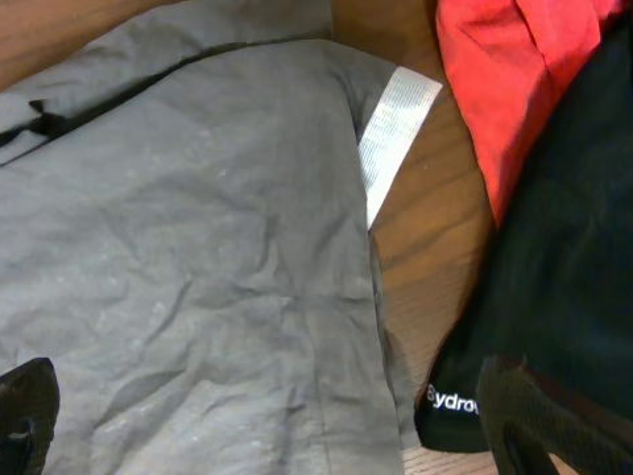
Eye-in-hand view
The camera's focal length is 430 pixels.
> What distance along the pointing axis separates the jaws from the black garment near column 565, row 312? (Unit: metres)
0.131 metres
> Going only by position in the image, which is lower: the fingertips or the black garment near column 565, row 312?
the fingertips
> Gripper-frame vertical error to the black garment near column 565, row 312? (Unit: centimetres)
6.8 centimetres down
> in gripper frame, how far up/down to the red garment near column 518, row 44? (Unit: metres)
0.070 metres up
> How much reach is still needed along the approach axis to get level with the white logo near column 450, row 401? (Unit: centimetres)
12.1 centimetres
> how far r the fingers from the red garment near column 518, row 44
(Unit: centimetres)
23.7 centimetres
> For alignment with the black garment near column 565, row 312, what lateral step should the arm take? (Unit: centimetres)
17.0 centimetres right
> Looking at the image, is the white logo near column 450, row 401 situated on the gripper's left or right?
right
